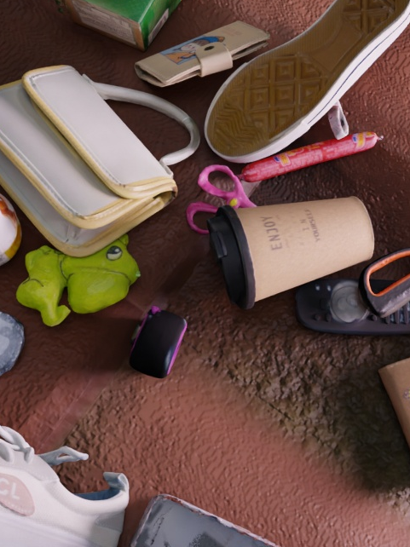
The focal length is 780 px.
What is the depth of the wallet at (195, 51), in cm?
74.1
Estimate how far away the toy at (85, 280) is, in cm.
68.2
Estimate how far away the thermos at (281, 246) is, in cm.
69.3
